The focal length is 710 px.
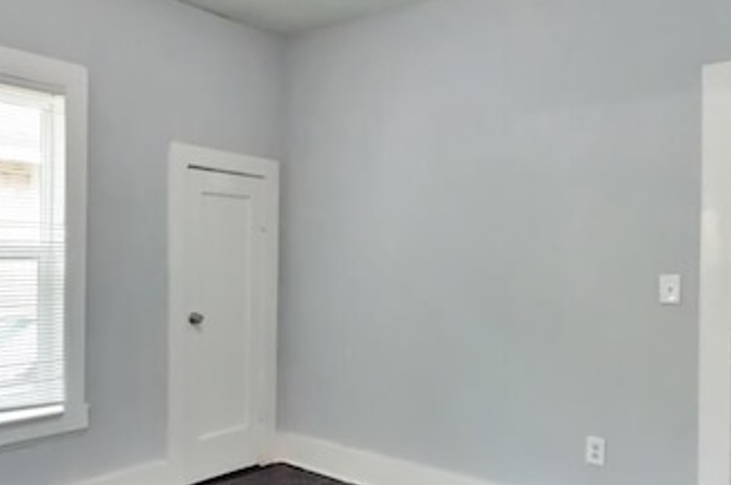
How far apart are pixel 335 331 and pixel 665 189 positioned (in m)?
1.95

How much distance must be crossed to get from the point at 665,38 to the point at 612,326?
1.24 metres

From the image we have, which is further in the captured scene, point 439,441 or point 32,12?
point 439,441

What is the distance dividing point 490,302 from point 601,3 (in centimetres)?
144

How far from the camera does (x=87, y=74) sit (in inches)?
134

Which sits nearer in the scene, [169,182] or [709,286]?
[709,286]

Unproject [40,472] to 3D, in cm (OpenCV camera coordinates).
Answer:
(-152, 108, 309)

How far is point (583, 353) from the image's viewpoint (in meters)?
3.39

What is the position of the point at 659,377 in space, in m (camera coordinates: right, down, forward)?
(1.25, 0.60, 3.18)

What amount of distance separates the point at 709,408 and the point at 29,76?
3.24 m

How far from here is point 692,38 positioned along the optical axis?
3217mm

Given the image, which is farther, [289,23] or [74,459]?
[289,23]

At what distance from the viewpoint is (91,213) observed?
134 inches

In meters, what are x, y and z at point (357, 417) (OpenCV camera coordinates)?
(-0.05, 1.05, 4.16)

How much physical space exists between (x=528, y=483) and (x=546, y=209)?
134cm

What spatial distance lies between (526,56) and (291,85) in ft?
5.11

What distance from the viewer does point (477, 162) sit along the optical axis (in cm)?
381

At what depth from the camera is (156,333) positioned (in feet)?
12.1

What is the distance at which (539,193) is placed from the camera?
3592 millimetres

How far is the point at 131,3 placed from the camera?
3658mm

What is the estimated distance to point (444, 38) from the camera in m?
3.96
